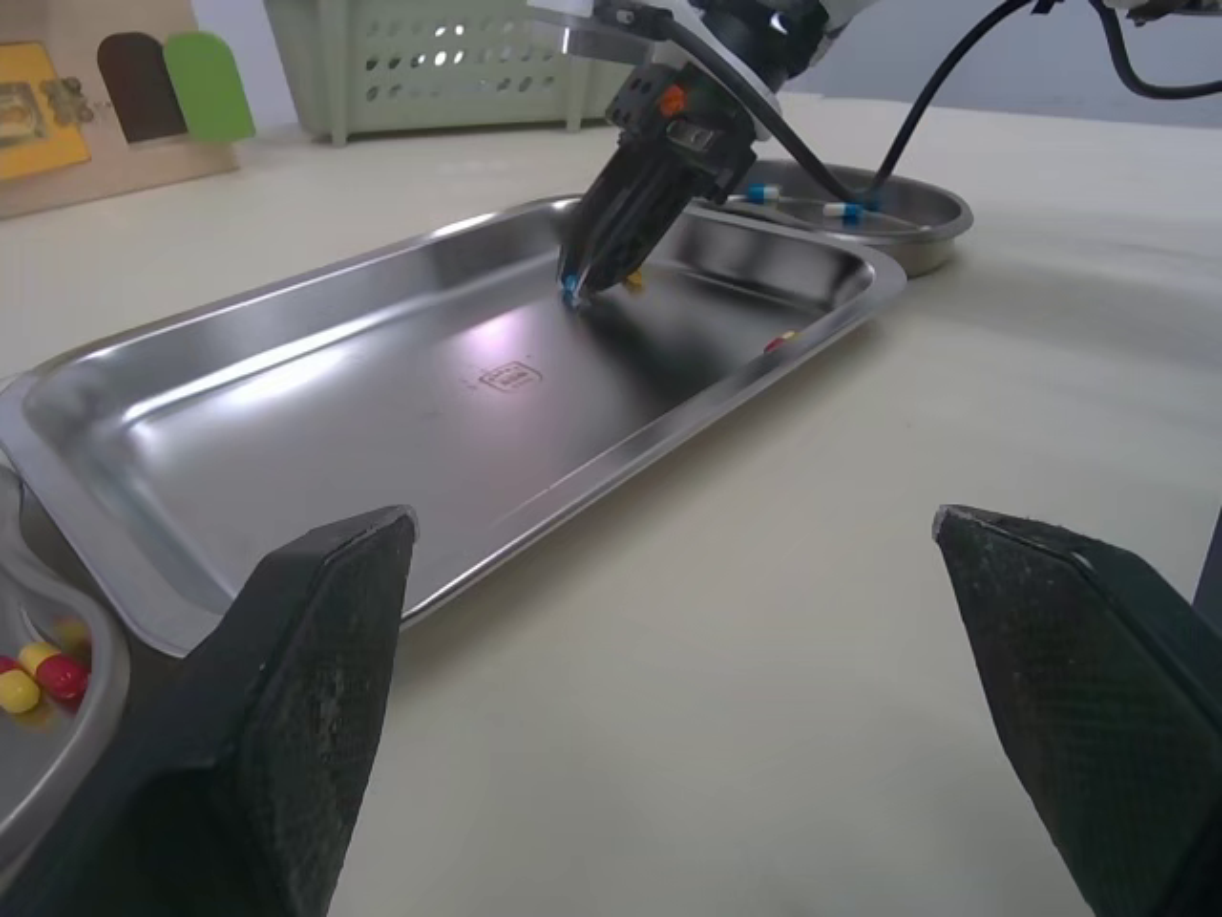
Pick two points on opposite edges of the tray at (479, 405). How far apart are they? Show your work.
Real size ≈ 28.5 cm
Edge pixels: (71, 542), (897, 266)
Size in pixels = sqrt((897 - 71)^2 + (542 - 266)^2) = 871 px
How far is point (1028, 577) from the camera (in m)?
0.082
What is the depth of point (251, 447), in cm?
25.1
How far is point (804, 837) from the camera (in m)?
0.130
